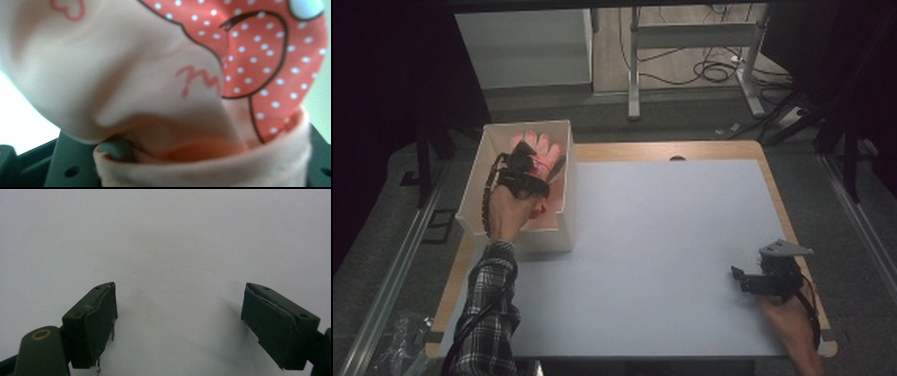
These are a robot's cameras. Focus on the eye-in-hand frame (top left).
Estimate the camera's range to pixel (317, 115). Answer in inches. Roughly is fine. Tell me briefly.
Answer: Maybe 7 inches.
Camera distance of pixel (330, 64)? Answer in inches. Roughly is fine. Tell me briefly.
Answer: Somewhere near 7 inches.
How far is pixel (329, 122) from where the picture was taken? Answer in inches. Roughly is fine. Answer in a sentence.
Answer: Its depth is about 7 inches.
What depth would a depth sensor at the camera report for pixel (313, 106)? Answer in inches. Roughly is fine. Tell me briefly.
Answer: 7 inches from the camera.
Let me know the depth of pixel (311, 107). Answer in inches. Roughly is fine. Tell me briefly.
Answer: Depth: 7 inches.
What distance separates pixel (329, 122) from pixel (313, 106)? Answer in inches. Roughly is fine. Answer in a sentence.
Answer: They're about 1 inch apart.
